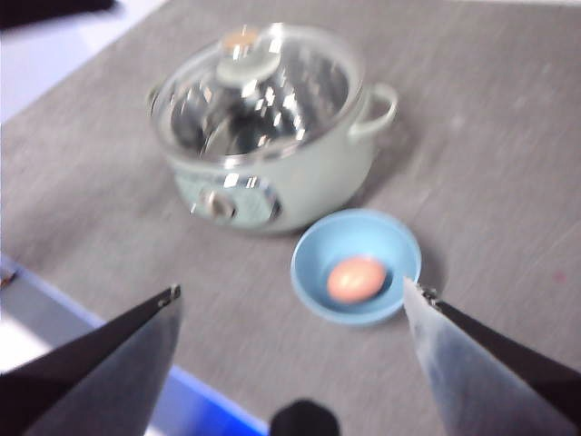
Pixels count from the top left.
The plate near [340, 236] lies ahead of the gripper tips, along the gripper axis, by 276 mm.
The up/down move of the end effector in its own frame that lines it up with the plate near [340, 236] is 102 mm down.
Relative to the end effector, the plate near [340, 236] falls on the right.
